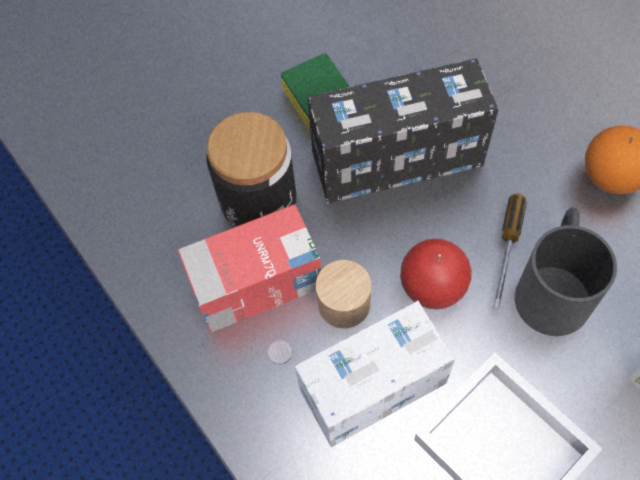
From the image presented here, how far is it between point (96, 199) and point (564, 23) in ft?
1.866

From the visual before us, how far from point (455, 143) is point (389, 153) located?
0.228 feet

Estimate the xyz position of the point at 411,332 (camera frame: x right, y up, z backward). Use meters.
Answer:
(0.080, -0.081, -0.716)

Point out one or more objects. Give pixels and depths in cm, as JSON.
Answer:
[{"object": "tray", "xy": [504, 431], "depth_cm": 74.8}, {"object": "mug", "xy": [567, 273], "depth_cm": 81.3}]

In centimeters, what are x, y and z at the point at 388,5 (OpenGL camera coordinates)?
(8.2, 27.9, -97.9)

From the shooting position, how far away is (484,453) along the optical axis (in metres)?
0.739

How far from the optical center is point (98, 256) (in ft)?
2.775

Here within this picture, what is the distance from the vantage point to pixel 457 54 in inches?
37.10

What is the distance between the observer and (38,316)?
162.6 cm

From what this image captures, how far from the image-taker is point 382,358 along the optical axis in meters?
0.707

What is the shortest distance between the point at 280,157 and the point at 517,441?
1.106 feet

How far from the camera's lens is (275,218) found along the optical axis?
775mm

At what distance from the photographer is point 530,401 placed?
74.3 cm

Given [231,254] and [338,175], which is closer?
[231,254]

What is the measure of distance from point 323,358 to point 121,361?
0.959 meters

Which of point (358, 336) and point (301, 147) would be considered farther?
point (301, 147)

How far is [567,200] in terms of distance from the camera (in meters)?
0.853

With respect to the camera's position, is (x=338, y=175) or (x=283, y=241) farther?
(x=338, y=175)
